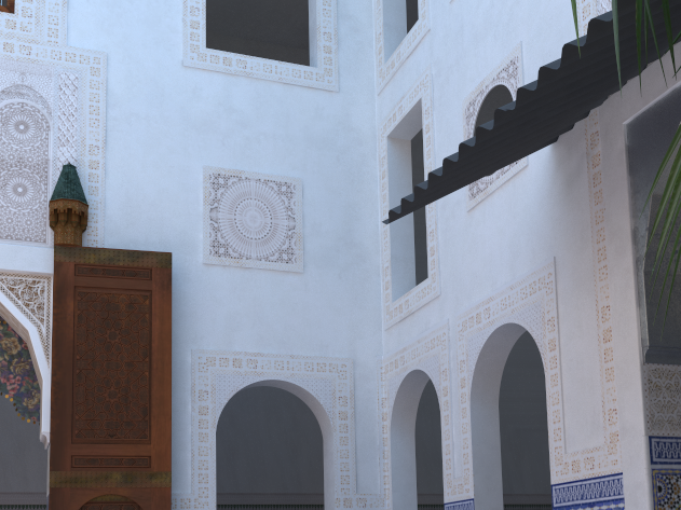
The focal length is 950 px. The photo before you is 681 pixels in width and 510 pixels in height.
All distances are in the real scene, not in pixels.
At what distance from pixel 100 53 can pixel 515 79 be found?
2318mm

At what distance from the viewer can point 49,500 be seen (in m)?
4.42

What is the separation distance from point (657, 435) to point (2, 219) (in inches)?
132

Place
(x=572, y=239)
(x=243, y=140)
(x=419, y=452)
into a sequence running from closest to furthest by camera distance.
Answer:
(x=572, y=239) → (x=243, y=140) → (x=419, y=452)

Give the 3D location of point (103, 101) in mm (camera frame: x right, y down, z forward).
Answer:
(-1240, -781, 5248)

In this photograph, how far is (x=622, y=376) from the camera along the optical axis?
3.19 m

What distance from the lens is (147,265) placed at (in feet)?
16.1

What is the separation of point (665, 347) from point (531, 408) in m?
5.18

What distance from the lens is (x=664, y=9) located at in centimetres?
196

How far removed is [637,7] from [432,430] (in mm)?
6167

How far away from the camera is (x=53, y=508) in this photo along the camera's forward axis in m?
4.42

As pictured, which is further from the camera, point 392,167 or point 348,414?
point 392,167

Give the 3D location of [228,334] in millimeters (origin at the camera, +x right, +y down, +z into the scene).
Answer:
(-598, 424, 5072)

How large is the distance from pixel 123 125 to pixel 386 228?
1.51 metres

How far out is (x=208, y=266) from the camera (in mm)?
5159

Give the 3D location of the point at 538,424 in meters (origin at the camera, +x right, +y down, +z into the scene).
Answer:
(1.74, 1.47, 8.15)

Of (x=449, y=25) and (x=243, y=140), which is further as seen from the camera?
(x=243, y=140)

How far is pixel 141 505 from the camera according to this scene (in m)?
4.52

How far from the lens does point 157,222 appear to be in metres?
5.14

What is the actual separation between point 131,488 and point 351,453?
3.98 feet

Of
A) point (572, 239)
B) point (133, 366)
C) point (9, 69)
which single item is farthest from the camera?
point (9, 69)

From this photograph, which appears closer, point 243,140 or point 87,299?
point 87,299

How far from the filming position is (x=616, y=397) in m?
3.23
